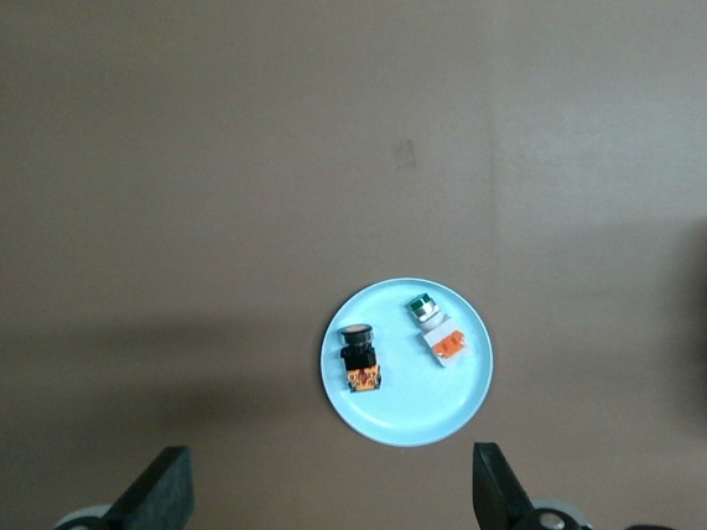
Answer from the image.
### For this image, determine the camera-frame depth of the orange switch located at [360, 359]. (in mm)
About 500 millimetres.

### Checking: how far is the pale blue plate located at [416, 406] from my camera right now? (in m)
About 0.527 metres.

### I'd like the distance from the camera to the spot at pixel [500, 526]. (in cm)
About 11.6 centimetres.

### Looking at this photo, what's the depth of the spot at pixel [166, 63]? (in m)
About 0.518 metres.

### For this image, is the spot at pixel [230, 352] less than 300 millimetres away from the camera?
No.

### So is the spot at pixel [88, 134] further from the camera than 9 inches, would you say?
Yes.

